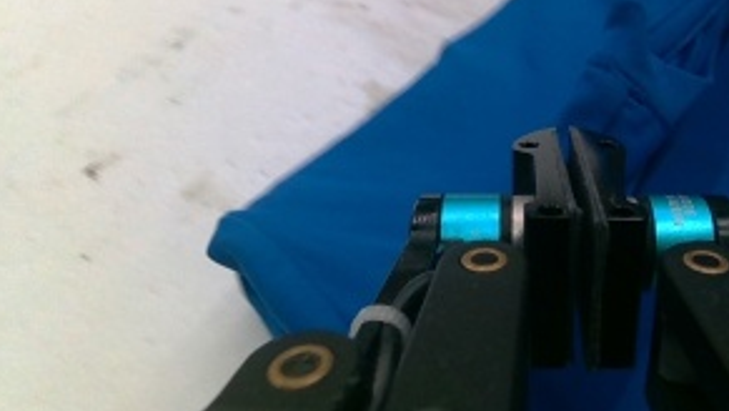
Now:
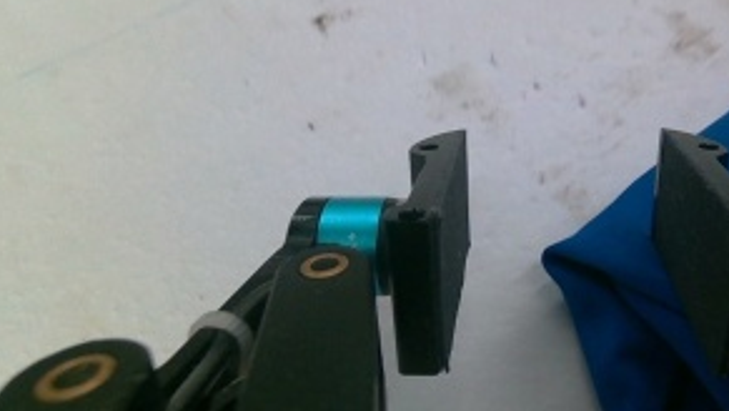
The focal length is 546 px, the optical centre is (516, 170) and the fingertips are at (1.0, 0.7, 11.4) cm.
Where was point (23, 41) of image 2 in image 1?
out of view
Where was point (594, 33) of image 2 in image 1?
[308, 117]
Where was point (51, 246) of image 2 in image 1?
out of view
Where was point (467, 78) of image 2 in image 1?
[208, 182]
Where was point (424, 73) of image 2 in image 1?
[175, 188]
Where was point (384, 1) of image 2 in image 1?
[143, 139]
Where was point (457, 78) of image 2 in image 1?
[200, 184]
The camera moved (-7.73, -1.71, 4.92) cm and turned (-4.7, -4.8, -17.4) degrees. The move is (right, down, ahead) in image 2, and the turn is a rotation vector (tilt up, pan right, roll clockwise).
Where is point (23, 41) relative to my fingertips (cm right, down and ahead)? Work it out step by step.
In image 1: out of view, so can't triangulate
Depth ≈ 17.2 cm
Right of the camera ≈ -15.7 cm
Down from the camera ≈ -4.1 cm
From the fingertips = (right, down, depth) - fingertips = (-15.7, -4.1, 17.2) - (1.0, 0.7, 11.4) = (-16.7, -4.8, 5.8) cm
Is that point where the fingertips would close? no
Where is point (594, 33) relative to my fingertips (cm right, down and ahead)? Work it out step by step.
In image 1: (308, 117)
Lens distortion: small
With the camera's turn undone = (308, 117) rotated by (4.7, 4.8, 17.4) degrees = (387, 21)
Shift in x = 387 - 594 = -207 px
Pixels from centre = 387 - 516 = -129 px
Depth = (focal length * move right - pixels from centre * move ahead) / shift = (546 * (-7.73) - (-129) * 4.92) / (-207) = (-4220.58 - (-634.68)) / (-207) = -3585.9 / (-207) = 17.3 cm
Right of the camera = (x - centre x) * depth / focal length = (594 - 516) * 17.3 / 546 = 2.5 cm
Down from the camera = (y - centre y) * depth / focal length = (33 - 170) * 17.3 / 546 = -4.3 cm
From the fingertips = (right, down, depth) - fingertips = (2.5, -4.3, 17.3) - (1.0, 0.7, 11.4) = (1.5, -5.0, 5.9) cm
Is that point where the fingertips would close? no
